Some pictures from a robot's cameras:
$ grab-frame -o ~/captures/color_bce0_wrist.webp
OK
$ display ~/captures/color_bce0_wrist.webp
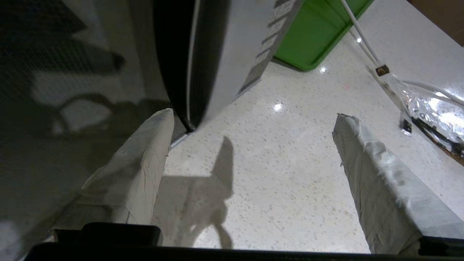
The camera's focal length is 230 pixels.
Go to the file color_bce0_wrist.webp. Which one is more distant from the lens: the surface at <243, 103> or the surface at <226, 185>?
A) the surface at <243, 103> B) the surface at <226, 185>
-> A) the surface at <243, 103>
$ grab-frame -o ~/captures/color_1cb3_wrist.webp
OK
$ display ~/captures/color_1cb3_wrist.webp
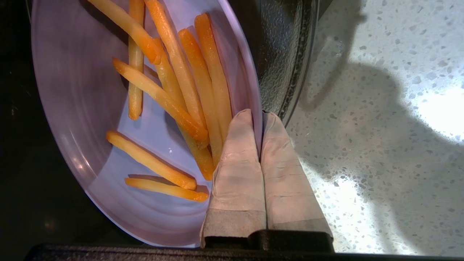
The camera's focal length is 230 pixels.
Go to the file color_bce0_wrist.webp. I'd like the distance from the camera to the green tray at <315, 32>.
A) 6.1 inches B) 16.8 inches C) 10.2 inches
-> B) 16.8 inches
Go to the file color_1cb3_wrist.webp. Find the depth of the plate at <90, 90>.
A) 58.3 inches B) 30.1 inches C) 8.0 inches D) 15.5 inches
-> C) 8.0 inches
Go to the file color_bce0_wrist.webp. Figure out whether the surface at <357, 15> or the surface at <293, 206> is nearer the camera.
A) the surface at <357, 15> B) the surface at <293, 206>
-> B) the surface at <293, 206>
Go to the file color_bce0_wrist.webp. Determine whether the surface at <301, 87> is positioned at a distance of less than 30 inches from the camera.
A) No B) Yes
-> B) Yes
